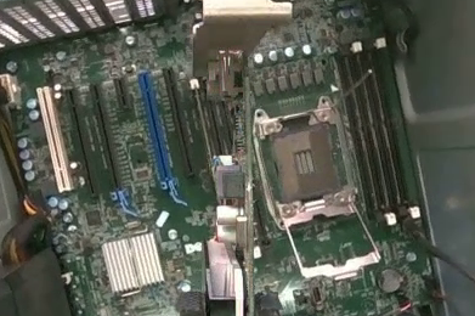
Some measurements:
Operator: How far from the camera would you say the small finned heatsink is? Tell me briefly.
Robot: The small finned heatsink has a depth from the camera of 39.2 cm.
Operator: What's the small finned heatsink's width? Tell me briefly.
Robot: The real width of the small finned heatsink is roughly 4.2 cm.
